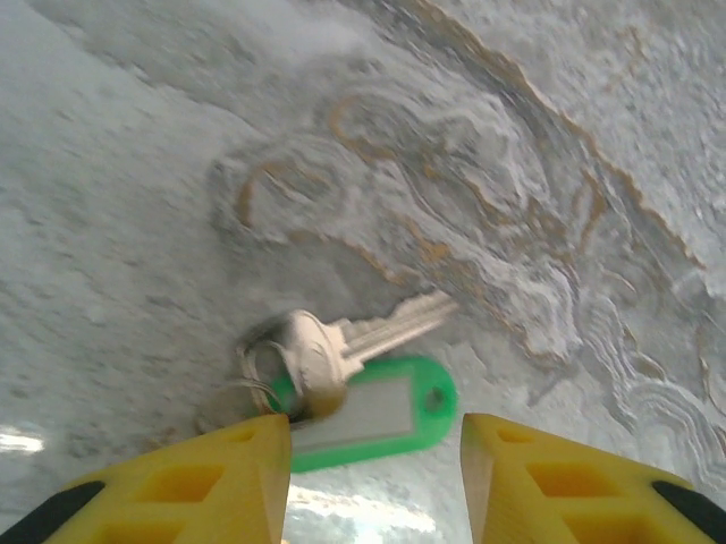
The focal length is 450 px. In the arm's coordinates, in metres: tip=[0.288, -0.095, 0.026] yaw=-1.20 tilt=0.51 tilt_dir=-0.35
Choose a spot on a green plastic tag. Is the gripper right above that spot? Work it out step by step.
Green plastic tag: pixel (380, 410)
Going straight down, the gripper lands at: (359, 421)
Gap right in the image ≈ 0.005 m
Gap up in the image ≈ 0.001 m
Image right, in the arm's axes = (cos(yaw), sin(yaw)) = (cos(-1.20), sin(-1.20)) = (0.362, -0.932)
Image up, in the arm's axes = (-sin(yaw), cos(yaw)) = (0.932, 0.362)
Move = gap right * image right + gap up * image up = 0.005 * (0.362, -0.932) + 0.001 * (0.932, 0.362) = (0.003, -0.004) m
Target = tip + move = (0.288, -0.095) + (0.003, -0.004) = (0.291, -0.099) m
Distance to move = sqrt(0.003^2 + (-0.004)^2) = 0.005 m
Lined up (within 0.02 m)? 0.005 < 0.02, so yes
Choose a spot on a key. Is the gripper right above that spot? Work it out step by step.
Key: pixel (365, 334)
Going straight down, the gripper lands at: (359, 421)
Gap right in the image ≈ 0.002 m
Gap up in the image ≈ 0.020 m
Image right, in the arm's axes = (cos(yaw), sin(yaw)) = (cos(-1.20), sin(-1.20)) = (0.362, -0.932)
Image up, in the arm's axes = (-sin(yaw), cos(yaw)) = (0.932, 0.362)
Move = gap right * image right + gap up * image up = 0.002 * (0.362, -0.932) + 0.020 * (0.932, 0.362) = (0.019, 0.005) m
Target = tip + move = (0.288, -0.095) + (0.019, 0.005) = (0.307, -0.090) m
Distance to move = sqrt(0.019^2 + 0.005^2) = 0.01965 m
Lined up (within 0.02 m)? 0.01965 < 0.02, so yes
